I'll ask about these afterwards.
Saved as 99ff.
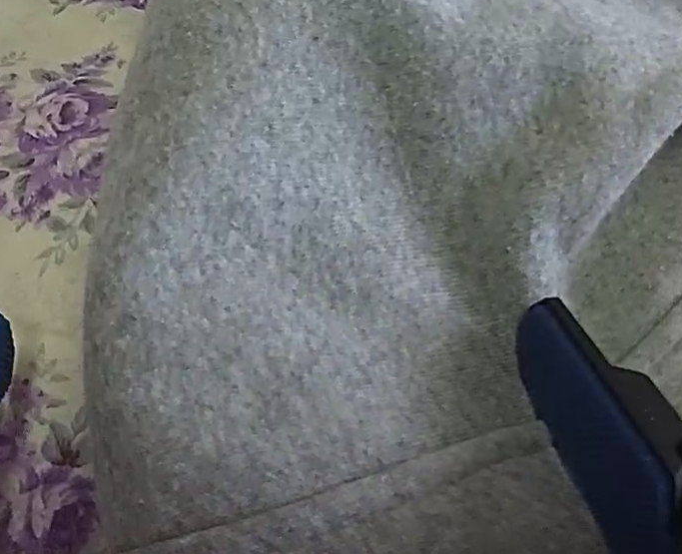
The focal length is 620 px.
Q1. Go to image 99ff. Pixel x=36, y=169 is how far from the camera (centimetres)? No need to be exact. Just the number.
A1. 15

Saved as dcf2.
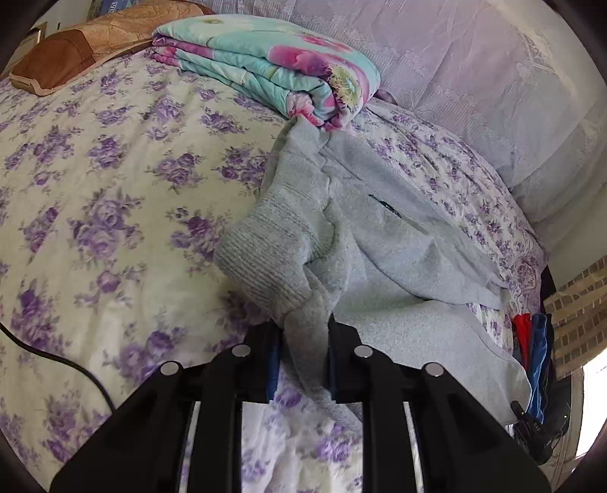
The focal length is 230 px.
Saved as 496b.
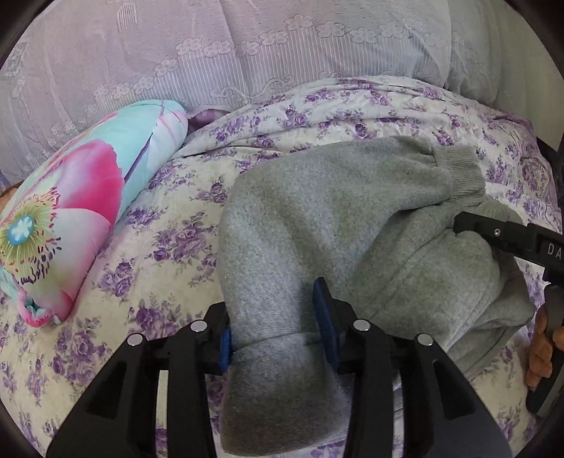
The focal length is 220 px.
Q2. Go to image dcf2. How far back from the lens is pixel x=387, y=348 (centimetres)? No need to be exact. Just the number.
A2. 17

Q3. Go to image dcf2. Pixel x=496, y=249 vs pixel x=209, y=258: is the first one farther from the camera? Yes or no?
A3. Yes.

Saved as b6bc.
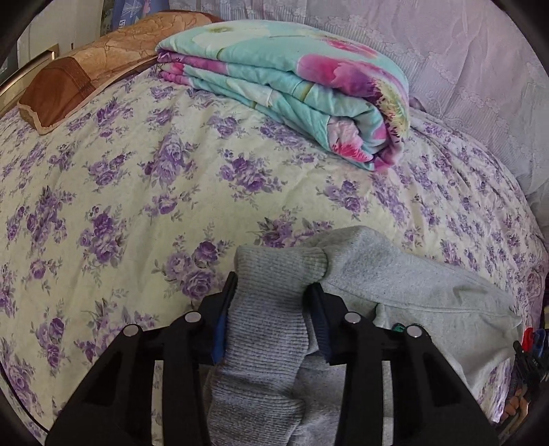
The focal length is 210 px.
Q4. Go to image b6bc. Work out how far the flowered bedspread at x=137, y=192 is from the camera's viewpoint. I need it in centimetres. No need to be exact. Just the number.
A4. 15

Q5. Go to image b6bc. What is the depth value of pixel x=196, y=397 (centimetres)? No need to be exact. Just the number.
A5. 4

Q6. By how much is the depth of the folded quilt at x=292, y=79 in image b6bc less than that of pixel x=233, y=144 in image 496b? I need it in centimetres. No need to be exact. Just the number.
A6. 12

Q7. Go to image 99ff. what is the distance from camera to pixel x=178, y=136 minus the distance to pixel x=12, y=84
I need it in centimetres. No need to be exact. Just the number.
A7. -5

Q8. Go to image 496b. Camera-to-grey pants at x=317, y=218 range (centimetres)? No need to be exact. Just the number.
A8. 13

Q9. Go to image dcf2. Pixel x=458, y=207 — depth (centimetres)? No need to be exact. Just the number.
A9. 52

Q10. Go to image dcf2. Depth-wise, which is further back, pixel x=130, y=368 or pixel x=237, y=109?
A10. pixel x=237, y=109

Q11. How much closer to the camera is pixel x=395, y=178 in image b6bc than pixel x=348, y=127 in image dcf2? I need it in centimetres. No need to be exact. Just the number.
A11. 15

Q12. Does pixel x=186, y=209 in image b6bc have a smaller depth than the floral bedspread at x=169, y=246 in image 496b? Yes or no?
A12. Yes.

